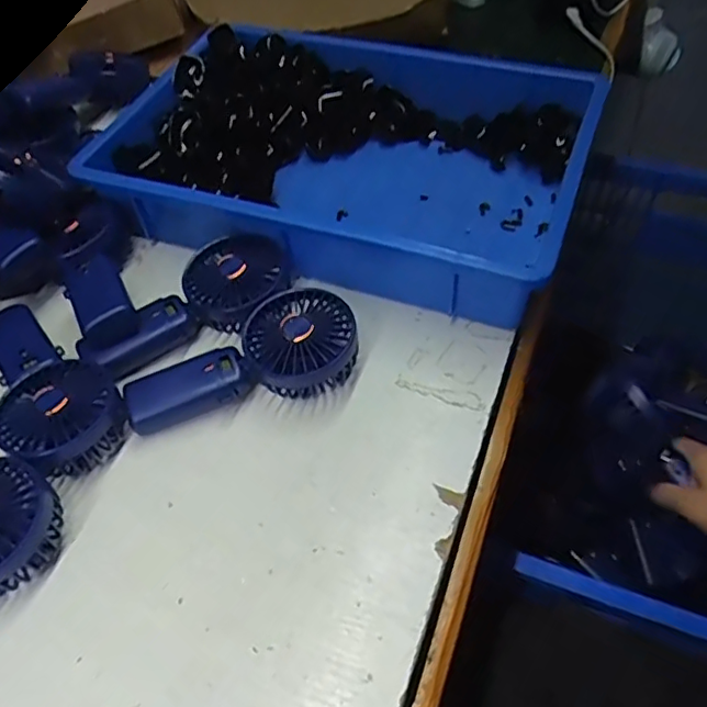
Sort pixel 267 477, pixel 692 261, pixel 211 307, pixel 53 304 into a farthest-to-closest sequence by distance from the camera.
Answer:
pixel 692 261, pixel 53 304, pixel 211 307, pixel 267 477

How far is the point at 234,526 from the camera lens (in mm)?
447

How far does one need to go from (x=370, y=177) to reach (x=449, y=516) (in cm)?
38.3

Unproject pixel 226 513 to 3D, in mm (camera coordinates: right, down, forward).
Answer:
(-89, 112, 452)

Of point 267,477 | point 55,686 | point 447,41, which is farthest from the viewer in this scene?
point 447,41

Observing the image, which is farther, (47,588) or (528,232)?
(528,232)

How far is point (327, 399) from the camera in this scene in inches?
19.95

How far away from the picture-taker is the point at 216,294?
1.760 feet

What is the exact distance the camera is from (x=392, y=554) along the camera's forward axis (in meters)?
0.43

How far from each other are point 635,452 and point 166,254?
1.908 ft

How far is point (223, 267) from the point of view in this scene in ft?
1.79

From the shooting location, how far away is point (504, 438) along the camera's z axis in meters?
0.50

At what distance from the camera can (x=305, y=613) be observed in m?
0.41

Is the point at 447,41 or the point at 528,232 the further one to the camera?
the point at 447,41

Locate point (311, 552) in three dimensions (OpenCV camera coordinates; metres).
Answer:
(-0.028, 0.133, 0.431)

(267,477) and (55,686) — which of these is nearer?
(55,686)

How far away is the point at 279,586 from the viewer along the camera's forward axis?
418 millimetres

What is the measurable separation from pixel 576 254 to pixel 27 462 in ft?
3.21

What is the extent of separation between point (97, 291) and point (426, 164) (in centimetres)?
35.9

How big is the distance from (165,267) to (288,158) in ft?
0.59

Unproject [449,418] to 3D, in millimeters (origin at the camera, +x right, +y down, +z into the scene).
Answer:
(73, 49, 491)

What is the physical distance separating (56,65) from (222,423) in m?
0.57

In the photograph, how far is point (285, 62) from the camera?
0.68 metres
